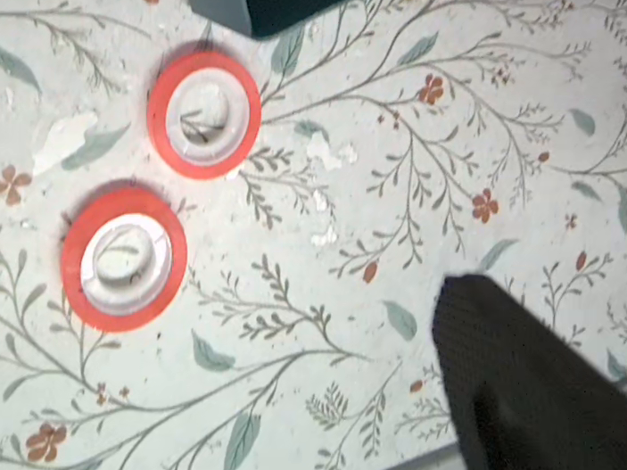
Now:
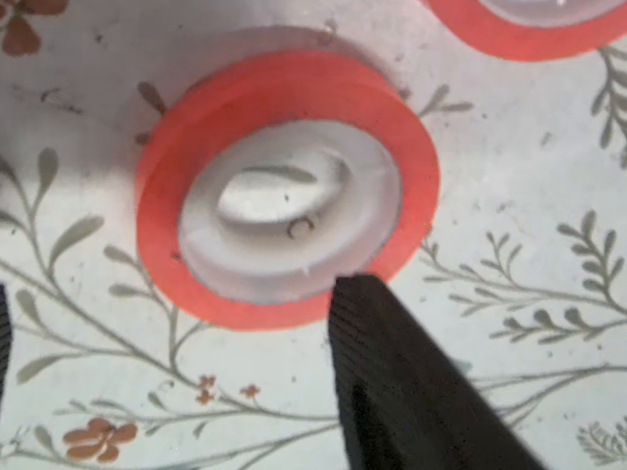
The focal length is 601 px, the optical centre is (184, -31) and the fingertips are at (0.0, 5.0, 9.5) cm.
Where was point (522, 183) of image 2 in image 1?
[228, 242]
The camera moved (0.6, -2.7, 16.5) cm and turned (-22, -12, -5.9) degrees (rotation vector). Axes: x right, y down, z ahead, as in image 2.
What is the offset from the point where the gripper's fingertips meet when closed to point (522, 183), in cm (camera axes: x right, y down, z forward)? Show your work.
Match in image 1: (228, 242)
Lens distortion: small
Without the rotation = (228, 242) rotated by (22, 12, 5.9) degrees = (334, 8)
Parallax in x = 334 − 522 = -188 px
Pixels from centre = 334 − 184 = 150 px
Depth = (focal length × move right − pixels from centre × move ahead) ÷ parallax = (601 × 0.6 − 150 × 16.5) ÷ (-188) = (360.6 − 2475) ÷ (-188) = -2114.4 ÷ (-188) = 11.2 cm
Right of the camera ≈ 6.3 cm
Down from the camera ≈ 3.8 cm
Offset = (right, down, depth) − fingertips = (6.3, 3.8, 11.2) − (0.0, 5.0, 9.5) = (6.3, -1.2, 1.7) cm
Is that point where the fingertips would close? no
